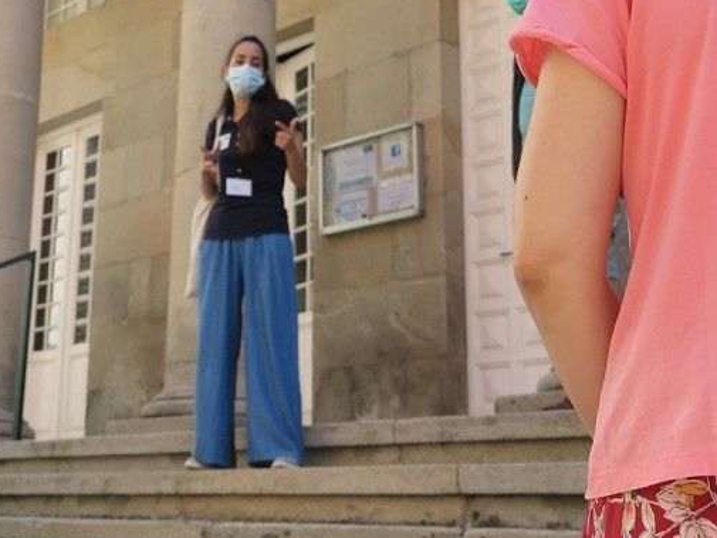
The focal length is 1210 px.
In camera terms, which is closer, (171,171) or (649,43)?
(649,43)

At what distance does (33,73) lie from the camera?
1020 centimetres

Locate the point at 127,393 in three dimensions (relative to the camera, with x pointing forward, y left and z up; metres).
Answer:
(11.06, 2.13, -1.15)

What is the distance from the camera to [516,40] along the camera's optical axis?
4.14 feet

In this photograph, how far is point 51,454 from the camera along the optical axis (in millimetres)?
7113

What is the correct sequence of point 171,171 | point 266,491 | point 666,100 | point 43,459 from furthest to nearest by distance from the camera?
point 171,171 → point 43,459 → point 266,491 → point 666,100

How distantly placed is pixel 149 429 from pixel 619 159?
649 centimetres

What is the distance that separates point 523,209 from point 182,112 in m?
6.71

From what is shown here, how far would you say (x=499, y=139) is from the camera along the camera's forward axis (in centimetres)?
904

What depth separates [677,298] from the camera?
3.88 ft

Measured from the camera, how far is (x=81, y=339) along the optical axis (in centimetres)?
1199

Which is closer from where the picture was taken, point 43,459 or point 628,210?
point 628,210

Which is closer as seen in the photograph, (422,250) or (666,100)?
(666,100)

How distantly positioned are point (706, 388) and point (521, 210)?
0.24 meters

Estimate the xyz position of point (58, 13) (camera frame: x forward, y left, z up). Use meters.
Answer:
(12.98, 3.29, 2.82)

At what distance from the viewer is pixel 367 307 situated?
9.29 m

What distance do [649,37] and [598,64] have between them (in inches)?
2.3

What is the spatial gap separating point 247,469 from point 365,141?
4566 mm

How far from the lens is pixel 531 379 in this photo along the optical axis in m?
8.57

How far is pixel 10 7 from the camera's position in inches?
394

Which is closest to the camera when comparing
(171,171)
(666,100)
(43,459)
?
(666,100)

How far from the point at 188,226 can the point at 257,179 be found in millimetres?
2010

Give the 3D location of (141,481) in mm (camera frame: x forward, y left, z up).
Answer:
(5745, 1035, -1014)
